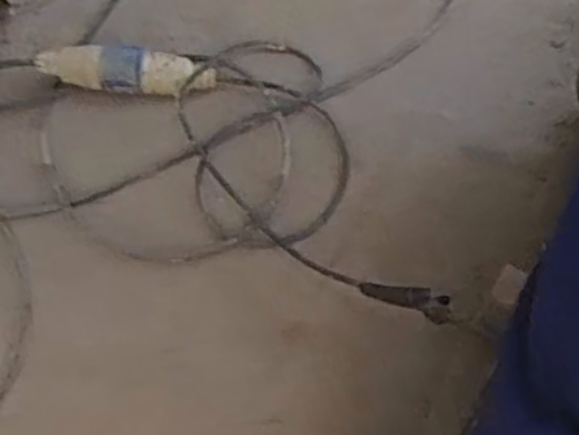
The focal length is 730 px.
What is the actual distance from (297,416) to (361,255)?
0.167m

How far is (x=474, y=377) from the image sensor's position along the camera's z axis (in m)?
0.678

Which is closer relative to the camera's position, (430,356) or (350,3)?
(430,356)

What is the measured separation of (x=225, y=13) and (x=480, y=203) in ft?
1.509

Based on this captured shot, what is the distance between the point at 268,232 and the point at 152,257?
0.118 metres

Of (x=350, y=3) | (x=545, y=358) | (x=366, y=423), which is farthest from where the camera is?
(x=350, y=3)

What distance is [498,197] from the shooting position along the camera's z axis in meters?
0.735

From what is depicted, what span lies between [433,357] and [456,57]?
0.334 metres

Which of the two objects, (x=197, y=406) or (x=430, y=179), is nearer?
(x=197, y=406)

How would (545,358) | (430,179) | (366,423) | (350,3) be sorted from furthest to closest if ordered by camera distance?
1. (350,3)
2. (430,179)
3. (366,423)
4. (545,358)

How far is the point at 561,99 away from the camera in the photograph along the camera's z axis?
776mm

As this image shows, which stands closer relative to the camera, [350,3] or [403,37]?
[403,37]

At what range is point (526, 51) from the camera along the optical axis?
31.50 inches

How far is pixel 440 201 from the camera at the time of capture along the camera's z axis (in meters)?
0.740

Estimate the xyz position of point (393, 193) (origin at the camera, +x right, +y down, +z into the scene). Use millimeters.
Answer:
(108, -25, 749)

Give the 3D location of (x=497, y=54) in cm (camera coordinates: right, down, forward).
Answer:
(23.2, -18.2, 80.3)

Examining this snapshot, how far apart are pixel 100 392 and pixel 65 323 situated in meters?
0.078

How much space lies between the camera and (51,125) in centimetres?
80.6

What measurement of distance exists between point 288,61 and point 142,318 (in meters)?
0.323

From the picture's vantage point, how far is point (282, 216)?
742 millimetres

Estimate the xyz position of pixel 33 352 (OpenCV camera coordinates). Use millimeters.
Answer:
(-249, 131, 711)

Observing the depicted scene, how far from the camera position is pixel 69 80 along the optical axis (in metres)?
0.783

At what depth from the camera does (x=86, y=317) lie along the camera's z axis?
71.6 cm
